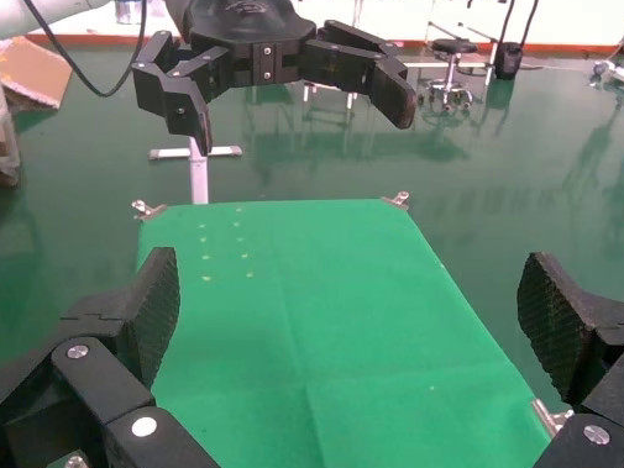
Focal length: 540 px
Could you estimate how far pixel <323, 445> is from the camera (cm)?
74.7 cm

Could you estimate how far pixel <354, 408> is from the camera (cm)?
80.4 cm

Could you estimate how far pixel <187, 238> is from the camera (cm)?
119.0 cm

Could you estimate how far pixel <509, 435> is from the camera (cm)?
76.5 cm

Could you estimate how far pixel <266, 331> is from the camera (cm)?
93.9 cm

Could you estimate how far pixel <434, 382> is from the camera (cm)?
84.7 cm

